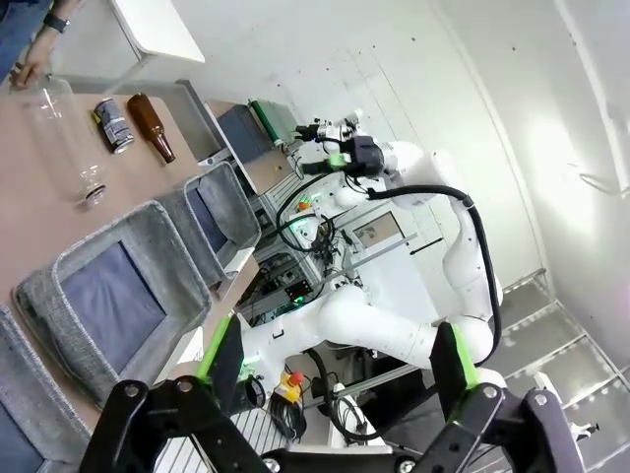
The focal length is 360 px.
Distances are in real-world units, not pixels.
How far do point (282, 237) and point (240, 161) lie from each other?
1.562ft

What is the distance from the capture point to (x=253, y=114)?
1.876m

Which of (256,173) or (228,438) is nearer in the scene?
(228,438)

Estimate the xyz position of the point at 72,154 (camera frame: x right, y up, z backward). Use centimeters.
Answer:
(-44.5, 16.0, -53.5)

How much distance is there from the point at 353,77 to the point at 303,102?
1.800ft

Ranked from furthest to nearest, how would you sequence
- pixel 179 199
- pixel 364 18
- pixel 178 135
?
pixel 364 18 > pixel 178 135 > pixel 179 199

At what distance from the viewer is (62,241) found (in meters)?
0.454

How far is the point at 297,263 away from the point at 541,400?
196.9 centimetres

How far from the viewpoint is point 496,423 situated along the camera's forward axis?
88 millimetres

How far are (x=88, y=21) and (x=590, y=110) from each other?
2934mm

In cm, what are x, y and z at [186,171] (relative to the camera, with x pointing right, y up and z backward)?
(-34.8, 18.8, -91.0)

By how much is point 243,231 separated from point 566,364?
3.035m

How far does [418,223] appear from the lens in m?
3.392

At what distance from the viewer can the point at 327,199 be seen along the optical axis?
226.3 centimetres

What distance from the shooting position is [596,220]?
2.002 metres

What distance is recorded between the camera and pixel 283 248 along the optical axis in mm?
2026

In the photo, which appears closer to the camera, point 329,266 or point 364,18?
point 329,266

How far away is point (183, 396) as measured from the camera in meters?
0.097

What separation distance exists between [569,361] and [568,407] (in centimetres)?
48.8

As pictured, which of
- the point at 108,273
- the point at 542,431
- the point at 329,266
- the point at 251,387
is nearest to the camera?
the point at 542,431

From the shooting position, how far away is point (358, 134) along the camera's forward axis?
30.29 inches

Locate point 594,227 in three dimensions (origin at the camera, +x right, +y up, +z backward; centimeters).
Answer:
(205.1, 10.6, -205.9)
